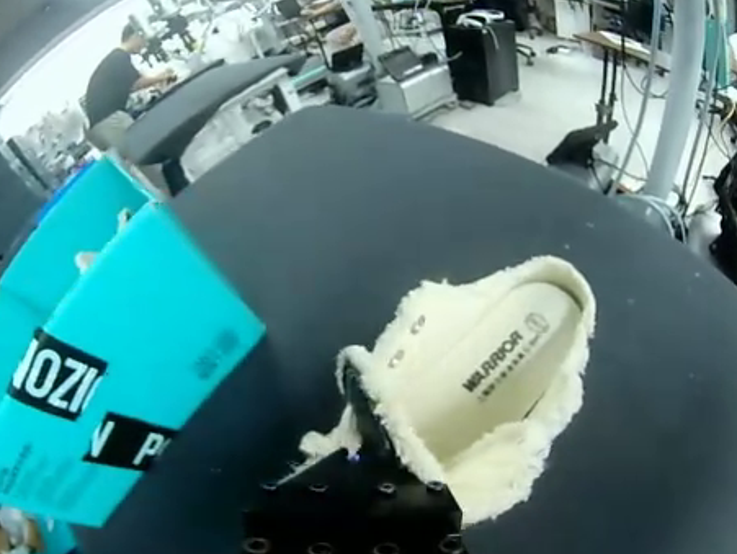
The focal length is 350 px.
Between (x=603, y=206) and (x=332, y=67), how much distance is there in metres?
2.35

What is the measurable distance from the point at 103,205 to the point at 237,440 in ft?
1.49

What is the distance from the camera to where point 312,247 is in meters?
0.35

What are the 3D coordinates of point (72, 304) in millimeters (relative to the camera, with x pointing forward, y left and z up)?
(150, 176, -8)

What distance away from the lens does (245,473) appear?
21.6 centimetres

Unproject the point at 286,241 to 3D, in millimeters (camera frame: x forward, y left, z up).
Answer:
(364, 87, 40)

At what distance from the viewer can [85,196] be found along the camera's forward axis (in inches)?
15.72

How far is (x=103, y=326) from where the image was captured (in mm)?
171

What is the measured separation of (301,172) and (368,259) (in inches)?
8.14

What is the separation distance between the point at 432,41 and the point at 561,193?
6.776 feet

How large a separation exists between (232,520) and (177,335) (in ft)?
0.47

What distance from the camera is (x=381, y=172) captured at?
40.2 centimetres

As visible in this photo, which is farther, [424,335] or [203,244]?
[203,244]

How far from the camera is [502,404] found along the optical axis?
0.599 feet

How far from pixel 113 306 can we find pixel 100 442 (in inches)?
4.69

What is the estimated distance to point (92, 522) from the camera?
0.19m

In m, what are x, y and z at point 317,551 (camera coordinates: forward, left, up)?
(0.056, 0.010, -0.058)

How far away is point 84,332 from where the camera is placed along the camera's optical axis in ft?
0.53

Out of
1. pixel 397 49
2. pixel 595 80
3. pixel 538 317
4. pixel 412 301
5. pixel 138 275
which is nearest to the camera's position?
pixel 412 301

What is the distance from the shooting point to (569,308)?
0.665 feet

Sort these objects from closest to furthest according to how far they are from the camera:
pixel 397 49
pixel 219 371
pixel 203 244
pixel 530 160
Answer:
pixel 219 371, pixel 530 160, pixel 203 244, pixel 397 49

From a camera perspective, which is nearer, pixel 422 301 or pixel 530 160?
pixel 422 301

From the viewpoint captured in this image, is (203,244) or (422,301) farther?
(203,244)
